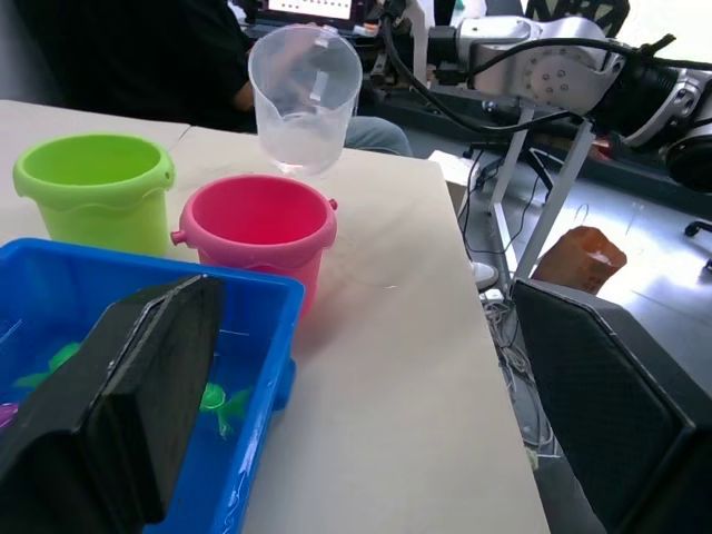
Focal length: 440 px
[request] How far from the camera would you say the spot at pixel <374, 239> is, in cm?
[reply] Roughly 44.8cm from the viewpoint.
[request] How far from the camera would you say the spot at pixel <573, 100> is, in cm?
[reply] Roughly 33.0cm from the viewpoint.
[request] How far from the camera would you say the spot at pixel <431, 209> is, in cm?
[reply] Roughly 50.7cm from the viewpoint.
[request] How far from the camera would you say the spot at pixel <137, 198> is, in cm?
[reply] Roughly 32.5cm from the viewpoint.
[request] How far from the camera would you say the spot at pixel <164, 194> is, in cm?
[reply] Roughly 35.5cm from the viewpoint.
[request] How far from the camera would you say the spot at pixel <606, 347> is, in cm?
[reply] Roughly 6.8cm from the viewpoint.
